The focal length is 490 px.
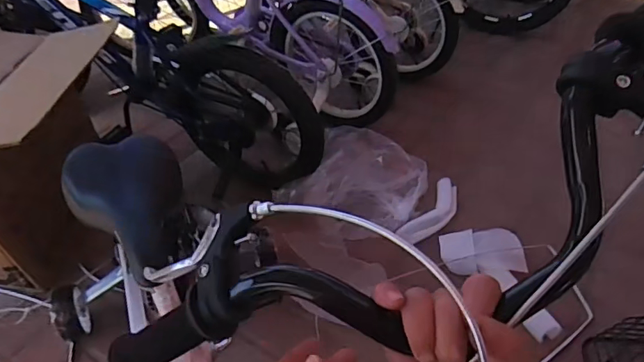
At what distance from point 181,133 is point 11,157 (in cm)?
46.8

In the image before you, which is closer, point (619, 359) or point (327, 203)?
point (619, 359)

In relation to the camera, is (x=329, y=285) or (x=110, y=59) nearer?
(x=329, y=285)

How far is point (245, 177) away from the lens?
1218 millimetres

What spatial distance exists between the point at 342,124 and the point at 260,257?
1.705 feet

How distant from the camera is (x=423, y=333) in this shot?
0.289 meters

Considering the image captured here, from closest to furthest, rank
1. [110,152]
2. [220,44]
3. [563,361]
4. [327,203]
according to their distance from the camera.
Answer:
1. [110,152]
2. [563,361]
3. [220,44]
4. [327,203]

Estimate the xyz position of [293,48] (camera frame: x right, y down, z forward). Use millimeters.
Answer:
(-78, -381, 1447)

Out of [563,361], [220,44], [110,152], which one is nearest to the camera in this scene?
[110,152]

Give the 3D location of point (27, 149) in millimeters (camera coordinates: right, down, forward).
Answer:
(-544, -56, 975)

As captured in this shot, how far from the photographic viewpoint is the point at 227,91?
3.855 ft

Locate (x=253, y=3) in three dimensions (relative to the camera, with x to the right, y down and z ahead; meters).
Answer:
(-0.182, -0.486, 1.392)

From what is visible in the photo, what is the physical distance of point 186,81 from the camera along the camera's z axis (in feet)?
3.828

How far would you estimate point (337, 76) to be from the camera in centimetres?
136.0

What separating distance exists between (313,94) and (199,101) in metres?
0.341

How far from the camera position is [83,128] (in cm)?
118.3

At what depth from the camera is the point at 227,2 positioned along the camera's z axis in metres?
1.903

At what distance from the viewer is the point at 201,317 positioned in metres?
0.328

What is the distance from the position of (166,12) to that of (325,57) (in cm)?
68.2

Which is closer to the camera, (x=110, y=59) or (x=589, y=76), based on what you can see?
(x=589, y=76)

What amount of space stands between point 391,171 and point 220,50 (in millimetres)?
513

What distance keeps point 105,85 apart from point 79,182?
994mm

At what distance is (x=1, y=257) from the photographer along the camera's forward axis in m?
1.012
